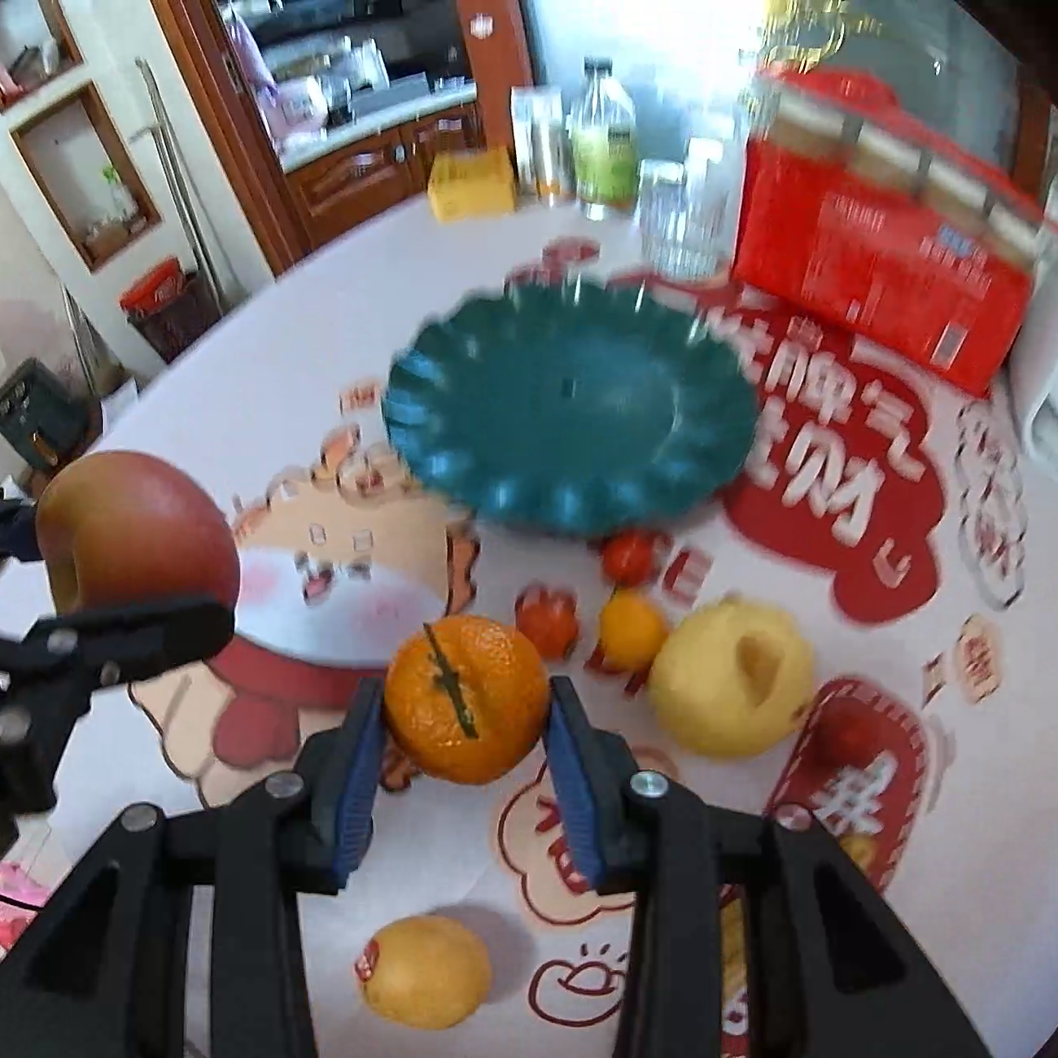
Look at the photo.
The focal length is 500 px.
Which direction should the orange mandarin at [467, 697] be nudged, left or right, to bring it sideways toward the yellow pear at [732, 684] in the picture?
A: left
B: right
B
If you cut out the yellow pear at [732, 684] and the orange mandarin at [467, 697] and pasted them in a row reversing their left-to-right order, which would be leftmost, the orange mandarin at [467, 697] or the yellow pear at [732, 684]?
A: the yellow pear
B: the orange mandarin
A
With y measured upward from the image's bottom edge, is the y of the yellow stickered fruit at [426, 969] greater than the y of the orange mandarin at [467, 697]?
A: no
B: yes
A
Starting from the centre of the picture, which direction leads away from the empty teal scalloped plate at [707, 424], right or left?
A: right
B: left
B
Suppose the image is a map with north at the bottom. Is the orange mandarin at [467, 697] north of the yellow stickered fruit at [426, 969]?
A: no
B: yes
A
